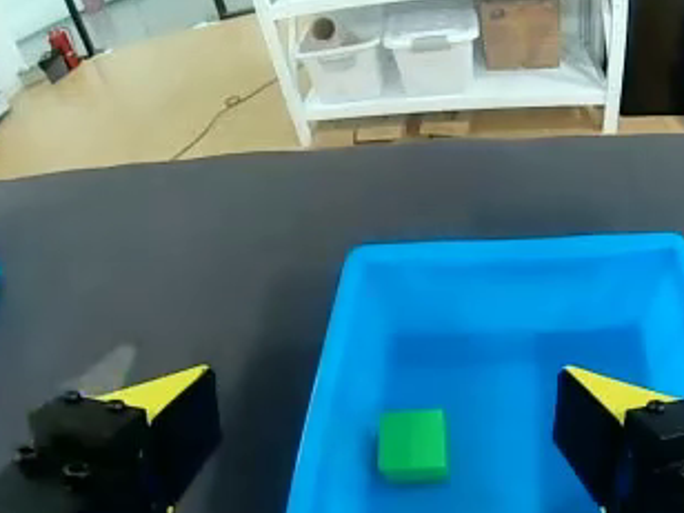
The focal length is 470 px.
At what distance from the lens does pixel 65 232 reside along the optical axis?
0.456 meters

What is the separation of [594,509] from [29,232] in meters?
0.598

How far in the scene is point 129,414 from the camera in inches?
3.43

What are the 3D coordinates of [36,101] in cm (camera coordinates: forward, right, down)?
(323.2, -266.0, -122.1)

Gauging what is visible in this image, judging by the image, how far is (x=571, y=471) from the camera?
0.630 feet

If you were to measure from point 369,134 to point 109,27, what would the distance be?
10.115ft

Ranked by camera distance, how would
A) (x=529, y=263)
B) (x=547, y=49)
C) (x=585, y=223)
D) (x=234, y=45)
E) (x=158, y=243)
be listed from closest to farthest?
(x=529, y=263) < (x=585, y=223) < (x=158, y=243) < (x=547, y=49) < (x=234, y=45)

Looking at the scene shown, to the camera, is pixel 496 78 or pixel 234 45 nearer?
pixel 496 78

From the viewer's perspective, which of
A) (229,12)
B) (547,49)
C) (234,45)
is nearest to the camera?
(547,49)

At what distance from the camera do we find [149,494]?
0.084 meters

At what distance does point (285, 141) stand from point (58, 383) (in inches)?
60.73

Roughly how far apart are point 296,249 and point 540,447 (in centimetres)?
21.7

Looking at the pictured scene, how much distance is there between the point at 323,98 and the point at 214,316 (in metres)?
1.386

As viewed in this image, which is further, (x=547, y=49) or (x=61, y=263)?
(x=547, y=49)

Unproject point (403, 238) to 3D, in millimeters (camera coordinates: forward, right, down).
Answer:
(327, 42, -12)

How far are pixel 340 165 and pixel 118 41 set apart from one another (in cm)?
395.7

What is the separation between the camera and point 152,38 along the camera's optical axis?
10.838 feet

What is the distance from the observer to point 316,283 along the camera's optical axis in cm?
32.1

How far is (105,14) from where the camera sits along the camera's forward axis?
3.218m

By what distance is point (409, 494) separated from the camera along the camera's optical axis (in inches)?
8.34

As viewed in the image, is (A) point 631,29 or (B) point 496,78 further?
(B) point 496,78

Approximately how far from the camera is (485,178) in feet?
1.129

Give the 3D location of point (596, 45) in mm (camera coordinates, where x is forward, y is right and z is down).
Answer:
(1405, 916, -766)
